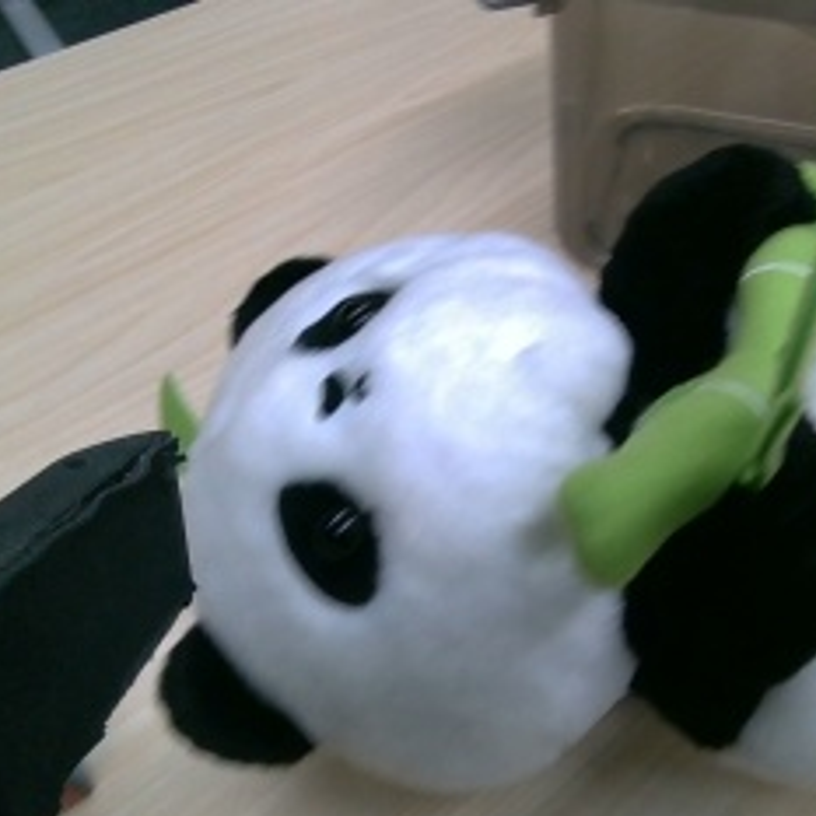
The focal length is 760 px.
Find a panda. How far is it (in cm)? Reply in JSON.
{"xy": [404, 639], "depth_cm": 14.3}
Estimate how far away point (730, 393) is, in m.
0.133
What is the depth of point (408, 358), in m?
0.145
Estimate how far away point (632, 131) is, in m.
0.257
